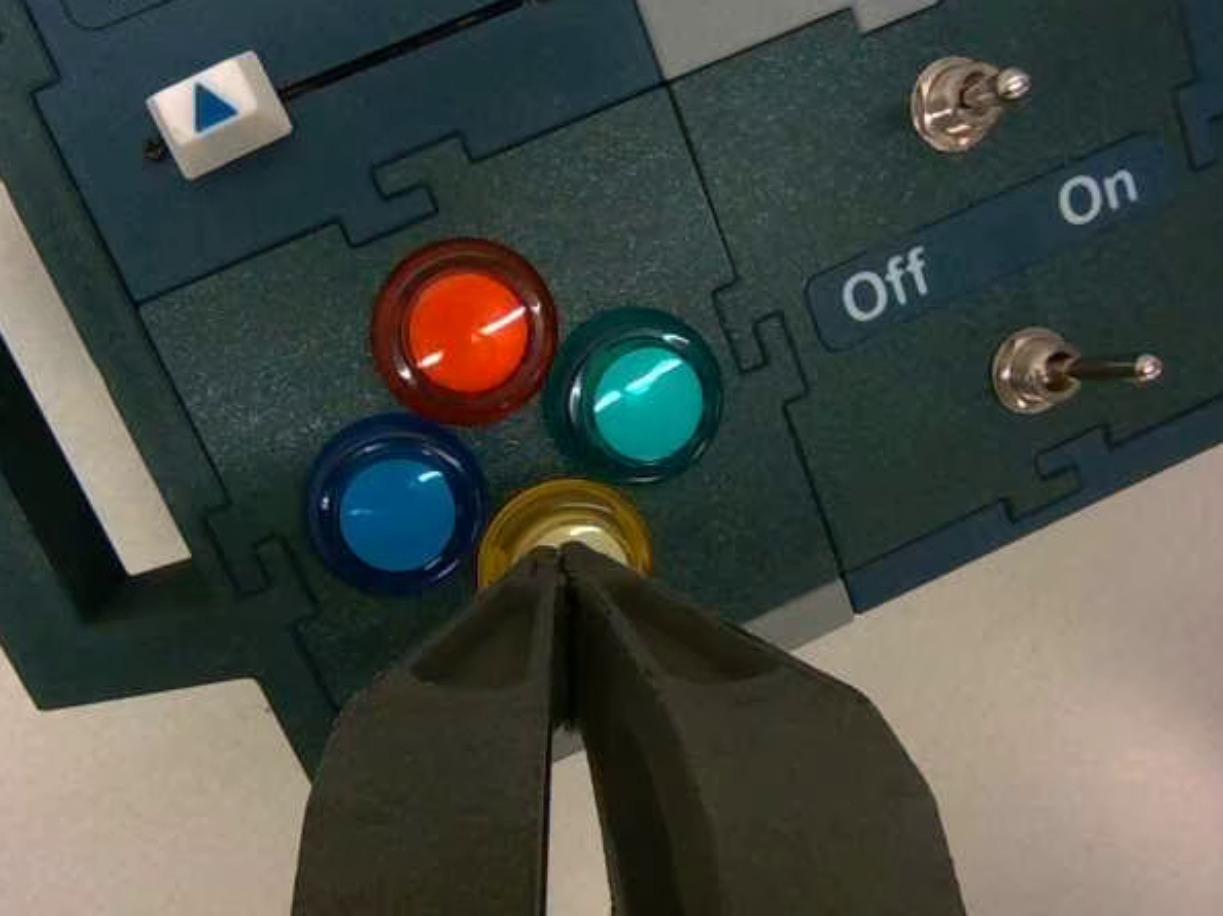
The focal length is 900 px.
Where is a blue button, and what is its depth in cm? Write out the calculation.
Position in the image: (396, 507)
Opposite edges: (310, 476), (479, 536)
Size in the image = sqrt((479 - 310)**2 + (536 - 476)**2) = 179 px
Actual size ~ 3.2 cm
Depth = focal length * actual size / size in the image = 900 * 3.2 / 179 = 16.1 cm
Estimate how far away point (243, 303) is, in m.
0.153
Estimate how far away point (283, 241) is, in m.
0.152
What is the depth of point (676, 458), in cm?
16.3
